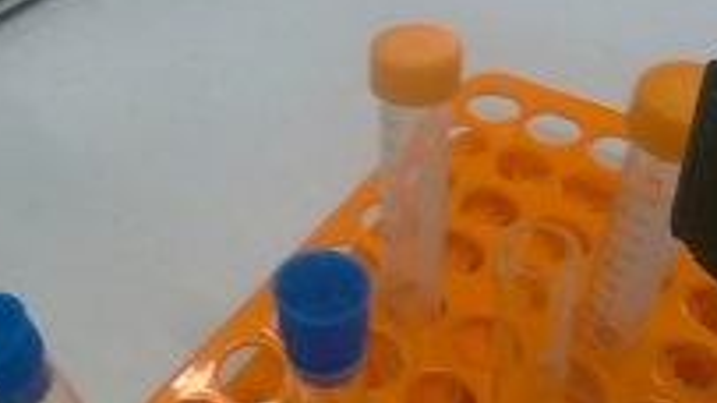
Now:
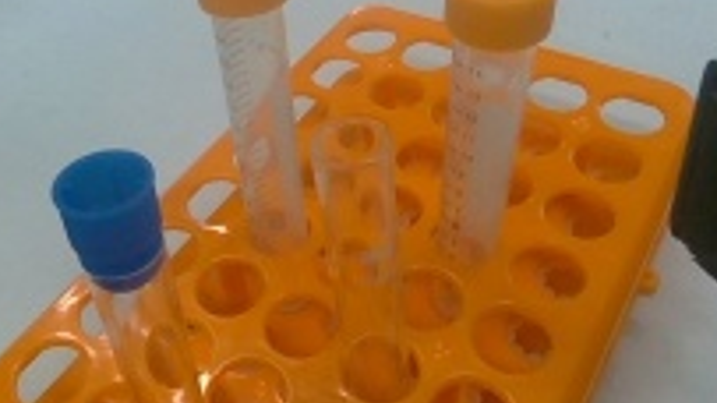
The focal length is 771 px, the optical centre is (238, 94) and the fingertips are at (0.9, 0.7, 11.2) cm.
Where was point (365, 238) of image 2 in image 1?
[539, 339]
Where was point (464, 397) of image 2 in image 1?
out of view
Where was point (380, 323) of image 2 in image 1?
out of view
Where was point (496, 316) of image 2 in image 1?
out of view
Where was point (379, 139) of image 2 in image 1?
[570, 250]
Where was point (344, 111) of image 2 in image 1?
[471, 183]
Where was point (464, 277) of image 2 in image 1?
[607, 369]
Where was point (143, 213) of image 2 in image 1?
[357, 318]
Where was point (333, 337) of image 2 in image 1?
out of view
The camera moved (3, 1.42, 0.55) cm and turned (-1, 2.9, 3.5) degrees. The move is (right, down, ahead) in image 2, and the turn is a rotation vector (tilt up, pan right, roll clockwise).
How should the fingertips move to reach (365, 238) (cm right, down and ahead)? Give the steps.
Match in image 1: (539, 339)
Lens distortion: small
Corrected for the turn = (539, 339) rotated by (1, -2.9, -3.5) degrees = (507, 303)
Parallax in x = 507 - 365 = 142 px
Pixels from centre = 507 - 238 = 269 px
Depth = (focal length * move right - pixels from centre * move ahead) / parallax = (771 * 3 - 269 * 0.55) / 142 = (2313 - 147.95) / 142 = 2165.05 / 142 = 15.2 cm
Right of the camera = (x - centre x) * depth / focal length = (365 - 238) * 15.2 / 771 = 2.5 cm
Down from the camera = (y - centre y) * depth / focal length = (238 - 94) * 15.2 / 771 = 2.8 cm
Offset = (right, down, depth) - fingertips = (2.5, 2.8, 15.2) - (0.9, 0.7, 11.2) = (1.6, 2.1, 4.0) cm
Between the fingers? no
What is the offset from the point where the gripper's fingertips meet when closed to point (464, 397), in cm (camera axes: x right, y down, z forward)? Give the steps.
Match in image 1: out of view, so can't triangulate
Estimated depth ≈ 17.5 cm
Right of the camera = (x - centre x) * depth / focal length = (464 - 238) * 17.5 / 771 = 5.1 cm
Down from the camera = (y - centre y) * depth / focal length = (397 - 94) * 17.5 / 771 = 6.9 cm
Offset = (right, down, depth) - fingertips = (5.1, 6.9, 17.5) - (0.9, 0.7, 11.2) = (4.2, 6.2, 6.3) cm
Between the fingers? no
